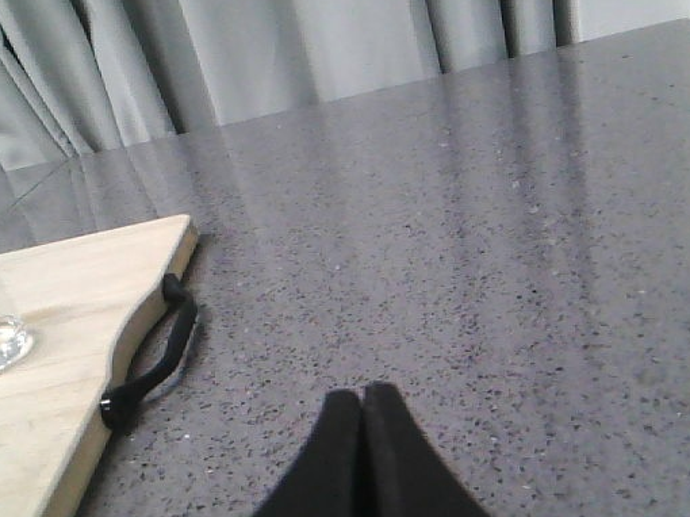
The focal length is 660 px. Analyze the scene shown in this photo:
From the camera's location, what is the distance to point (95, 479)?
0.804 feet

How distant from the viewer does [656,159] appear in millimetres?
378

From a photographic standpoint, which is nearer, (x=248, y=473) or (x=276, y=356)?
(x=248, y=473)

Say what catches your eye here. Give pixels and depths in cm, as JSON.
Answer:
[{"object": "black handle", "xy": [176, 356], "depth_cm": 29.0}]

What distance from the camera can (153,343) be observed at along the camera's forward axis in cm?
32.3

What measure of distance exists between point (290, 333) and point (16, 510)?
0.415ft

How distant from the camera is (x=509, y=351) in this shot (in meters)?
0.253

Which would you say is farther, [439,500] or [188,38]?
[188,38]

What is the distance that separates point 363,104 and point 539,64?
175 millimetres

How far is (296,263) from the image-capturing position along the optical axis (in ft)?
1.201

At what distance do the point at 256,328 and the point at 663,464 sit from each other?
0.601ft

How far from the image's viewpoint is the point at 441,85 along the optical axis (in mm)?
657

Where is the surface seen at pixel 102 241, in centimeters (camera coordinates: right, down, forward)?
(-15.0, -1.1, 41.8)

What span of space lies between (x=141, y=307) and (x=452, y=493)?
271mm

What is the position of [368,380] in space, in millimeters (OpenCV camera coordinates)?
(9, 47, 257)

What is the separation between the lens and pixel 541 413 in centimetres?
22.0

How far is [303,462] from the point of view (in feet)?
0.288

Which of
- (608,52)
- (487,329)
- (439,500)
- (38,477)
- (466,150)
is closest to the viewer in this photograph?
(439,500)
